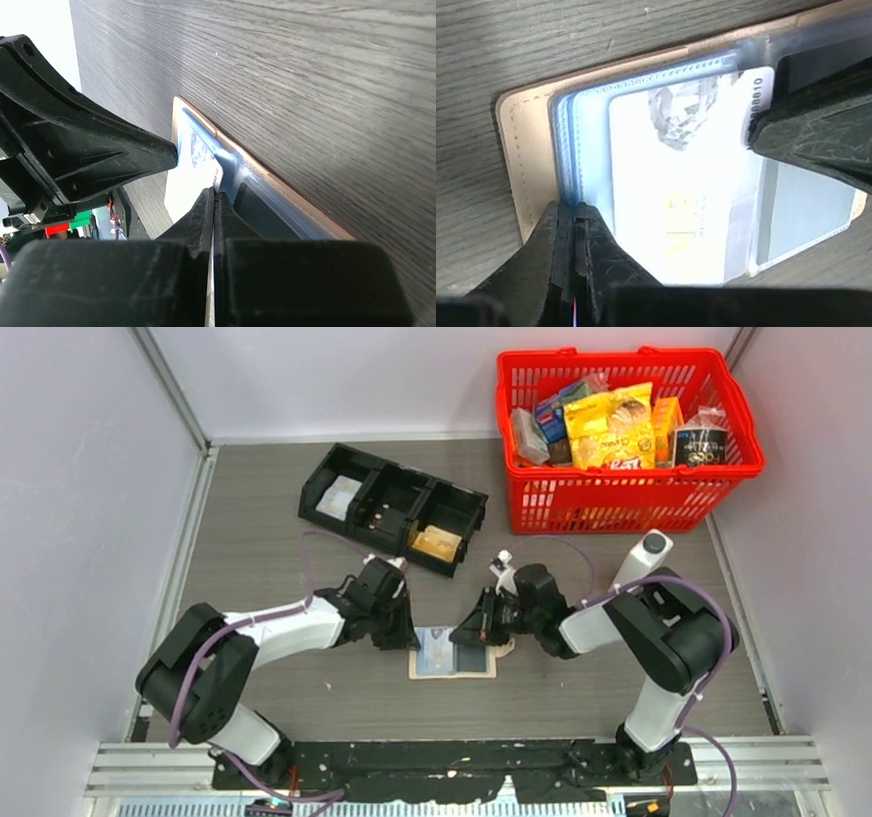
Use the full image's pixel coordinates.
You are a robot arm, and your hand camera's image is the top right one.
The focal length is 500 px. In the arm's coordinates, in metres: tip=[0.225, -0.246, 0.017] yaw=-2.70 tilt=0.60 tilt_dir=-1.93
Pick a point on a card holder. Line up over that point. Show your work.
Card holder: pixel (521, 150)
Where the gripper would land: (563, 203)
Offset right in the picture ≈ -0.013 m
Offset up in the picture ≈ 0.023 m
Picture right, in the arm's axes = (cos(yaw), sin(yaw)) = (cos(-2.70), sin(-2.70)) = (-0.904, -0.427)
Picture up, in the arm's axes = (-sin(yaw), cos(yaw)) = (0.427, -0.904)
Move = offset right * picture right + offset up * picture up = -0.013 * (-0.904, -0.427) + 0.023 * (0.427, -0.904) = (0.022, -0.015) m
Goal = tip + move = (0.225, -0.246) + (0.022, -0.015) = (0.247, -0.261) m
Distance to move = sqrt(0.022^2 + (-0.015)^2) = 0.027 m
Lined up before the move (within 0.02 m)? 0.027 >= 0.02, so no
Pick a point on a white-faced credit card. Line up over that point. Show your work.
White-faced credit card: pixel (683, 188)
Where the gripper would land: (563, 203)
Offset right in the picture ≈ 0.039 m
Offset up in the picture ≈ 0.000 m
Picture right, in the arm's axes = (cos(yaw), sin(yaw)) = (cos(-2.70), sin(-2.70)) = (-0.904, -0.427)
Picture up, in the arm's axes = (-sin(yaw), cos(yaw)) = (0.427, -0.904)
Move = offset right * picture right + offset up * picture up = 0.039 * (-0.904, -0.427) + 0.000 * (0.427, -0.904) = (-0.035, -0.017) m
Goal = tip + move = (0.225, -0.246) + (-0.035, -0.017) = (0.190, -0.263) m
Distance to move = sqrt((-0.035)^2 + (-0.017)^2) = 0.039 m
Lined up before the move (within 0.02 m)? 0.039 >= 0.02, so no
